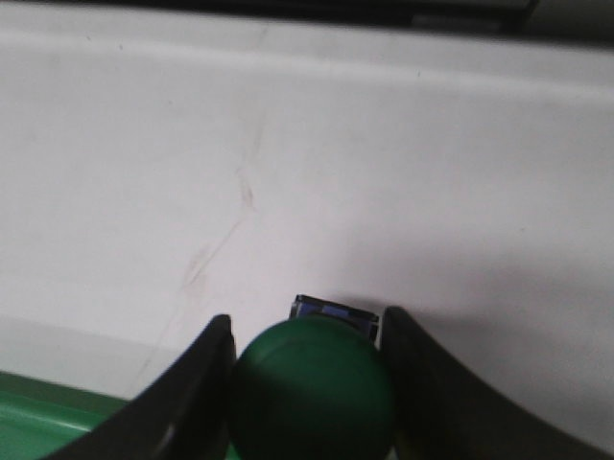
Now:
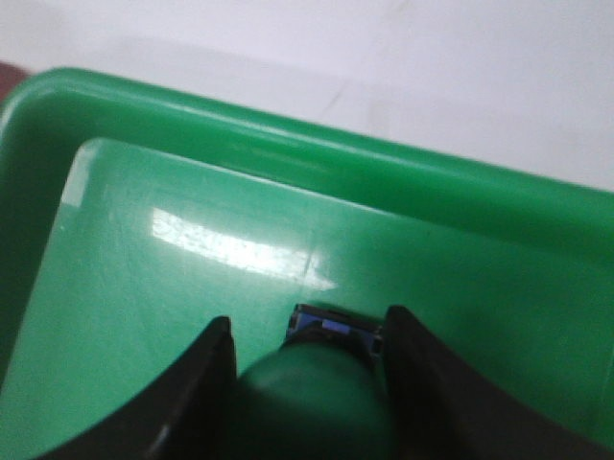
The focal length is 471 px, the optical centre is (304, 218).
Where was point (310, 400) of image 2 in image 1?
moved
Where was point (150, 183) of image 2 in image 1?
out of view
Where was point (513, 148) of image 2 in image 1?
hidden
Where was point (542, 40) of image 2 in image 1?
hidden
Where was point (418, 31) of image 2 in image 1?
[210, 301]
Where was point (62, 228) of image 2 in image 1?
out of view
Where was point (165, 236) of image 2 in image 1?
out of view
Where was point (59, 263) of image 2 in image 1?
out of view
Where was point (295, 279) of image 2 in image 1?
out of view
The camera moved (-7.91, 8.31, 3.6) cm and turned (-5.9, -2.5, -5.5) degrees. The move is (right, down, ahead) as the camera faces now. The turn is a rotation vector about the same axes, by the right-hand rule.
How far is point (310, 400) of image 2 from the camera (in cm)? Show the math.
Match in image 1: it moved, so can't triangulate
Depth ≈ 9.1 cm
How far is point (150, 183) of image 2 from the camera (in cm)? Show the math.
Match in image 1: out of view, so can't triangulate
Depth ≈ 19.1 cm
